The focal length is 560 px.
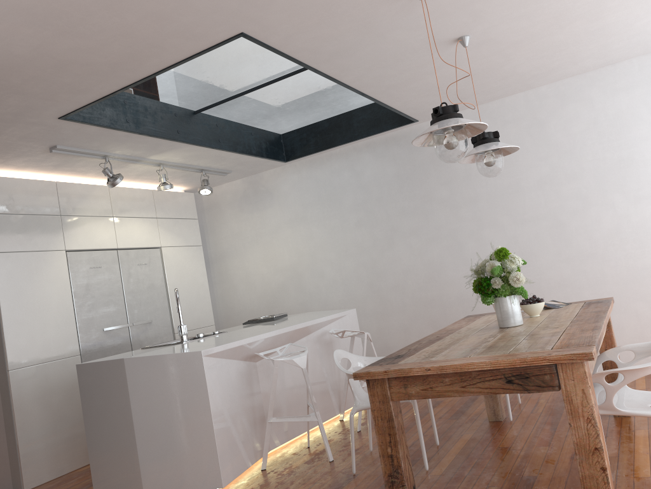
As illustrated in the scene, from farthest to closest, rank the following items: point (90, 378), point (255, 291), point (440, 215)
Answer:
point (255, 291) > point (440, 215) > point (90, 378)

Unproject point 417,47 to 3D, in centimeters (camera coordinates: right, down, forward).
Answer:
(58, -125, 357)

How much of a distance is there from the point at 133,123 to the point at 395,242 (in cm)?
268

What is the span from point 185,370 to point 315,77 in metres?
2.54

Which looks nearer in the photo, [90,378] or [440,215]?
[90,378]

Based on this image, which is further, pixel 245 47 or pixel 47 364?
pixel 47 364

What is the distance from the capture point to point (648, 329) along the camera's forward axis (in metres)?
4.55

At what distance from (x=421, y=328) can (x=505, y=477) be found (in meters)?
2.61

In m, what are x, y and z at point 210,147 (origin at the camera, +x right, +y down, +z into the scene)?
(-1.02, -0.85, 4.97)

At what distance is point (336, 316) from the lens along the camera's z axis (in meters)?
4.92

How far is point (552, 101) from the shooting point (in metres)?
4.86

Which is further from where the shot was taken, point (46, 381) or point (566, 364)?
point (46, 381)

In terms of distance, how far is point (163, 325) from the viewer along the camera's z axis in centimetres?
574

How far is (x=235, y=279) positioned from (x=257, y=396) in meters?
2.76

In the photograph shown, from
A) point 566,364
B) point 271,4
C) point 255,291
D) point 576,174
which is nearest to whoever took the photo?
point 566,364

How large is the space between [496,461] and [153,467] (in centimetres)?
203

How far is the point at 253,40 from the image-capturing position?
3.06 metres

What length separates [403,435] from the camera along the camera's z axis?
2.46 m

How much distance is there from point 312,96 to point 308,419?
2802 millimetres

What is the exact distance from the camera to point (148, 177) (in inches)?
223

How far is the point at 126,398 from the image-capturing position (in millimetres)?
3501

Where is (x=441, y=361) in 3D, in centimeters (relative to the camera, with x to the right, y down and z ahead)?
(48, 49, 234)

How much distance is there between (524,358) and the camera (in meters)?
2.11
